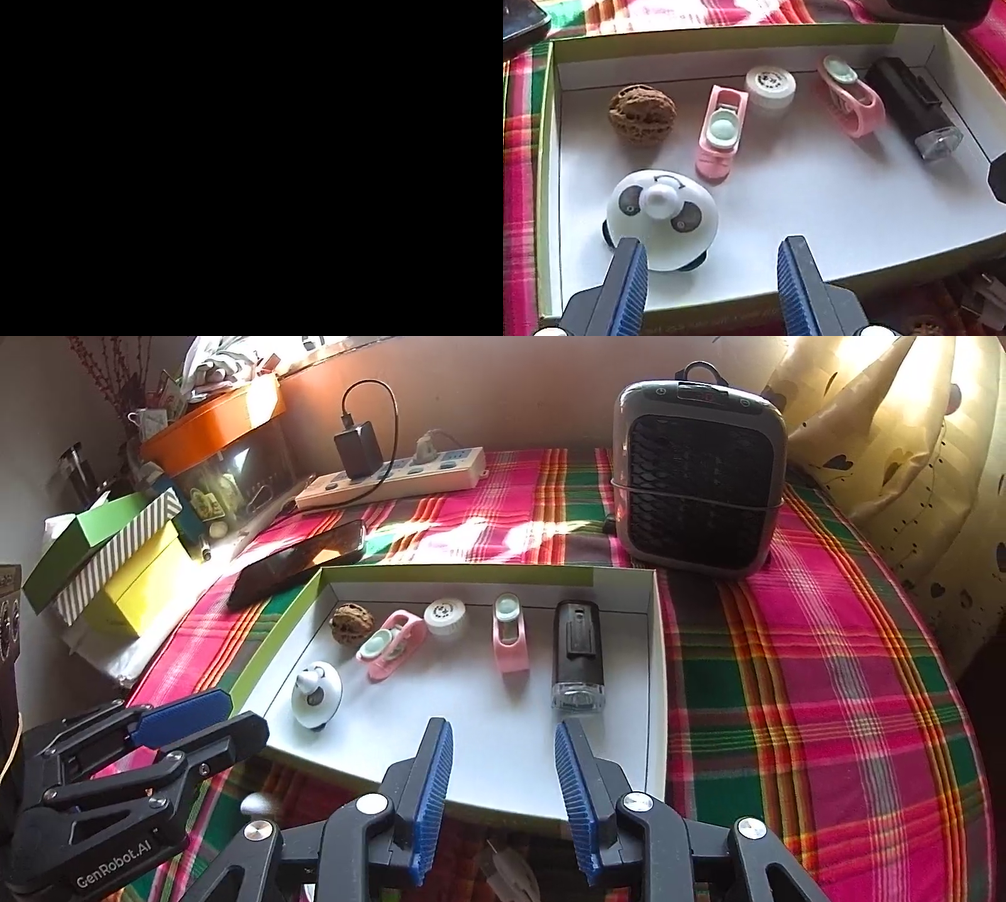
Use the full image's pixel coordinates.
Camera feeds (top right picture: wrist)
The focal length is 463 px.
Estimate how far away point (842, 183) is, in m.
0.22
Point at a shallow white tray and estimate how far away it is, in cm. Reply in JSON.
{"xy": [861, 231], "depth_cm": 20.1}
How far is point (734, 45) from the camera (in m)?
0.25
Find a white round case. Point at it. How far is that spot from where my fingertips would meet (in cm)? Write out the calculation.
Where the fingertips would meet: at (709, 252), depth ~ 13.1 cm
White round case: at (771, 86), depth ~ 23.4 cm
Ahead = object depth - fingertip depth = 23.4 - 13.1 = 10.3 cm
Right of the fingertips ~ 3.1 cm
Down from the fingertips ~ -5.8 cm
Total distance = sqrt(ahead**2 + right**2 + down**2) = sqrt(10.3**2 + 3.1**2 + (-5.8)**2) = 12.2 cm
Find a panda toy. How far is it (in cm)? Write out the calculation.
Position in the image: (663, 219)
Edge pixels: (609, 197), (712, 241)
Apparent span = sqrt((712 - 609)**2 + (241 - 197)**2) = 112 px
Real span ~ 4.5 cm
Depth = focal length * real span / apparent span = 463 * 4.5 / 112 = 18.6 cm
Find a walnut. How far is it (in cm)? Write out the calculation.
Position in the image: (642, 112)
Edge pixels: (610, 101), (671, 127)
Apparent span = sqrt((671 - 610)**2 + (127 - 101)**2) = 66 px
Real span ~ 3.2 cm
Depth = focal length * real span / apparent span = 463 * 3.2 / 66 = 22.4 cm
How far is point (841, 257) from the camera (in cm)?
19.2
